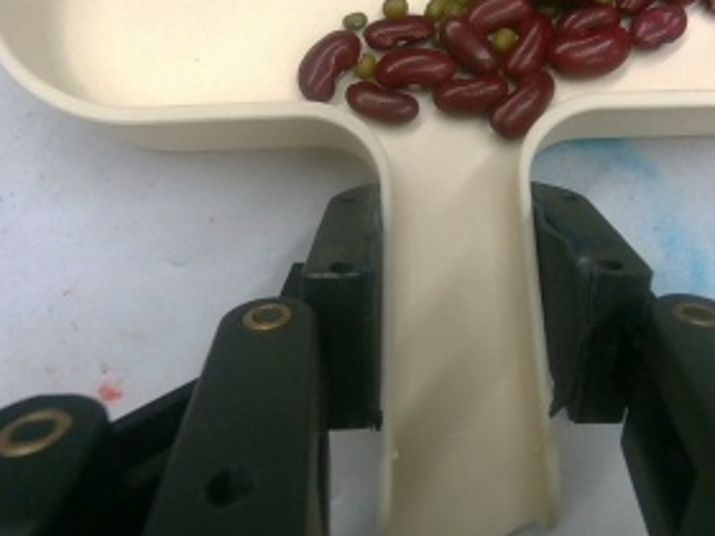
From the lens, the beans seen at (463, 44) is about 10 centimetres away.
From the lens, point (432, 230) is about 10 centimetres away.
From the lens, point (243, 156) is about 12 centimetres away.
From the lens, point (621, 8) is about 10 centimetres away.
From the lens, point (162, 305) is about 12 centimetres away.
From the lens, point (42, 284) is about 12 centimetres away.
Point (703, 312) has a depth from the camera of 6 centimetres.
Point (486, 202) appears at a camera distance of 10 centimetres.
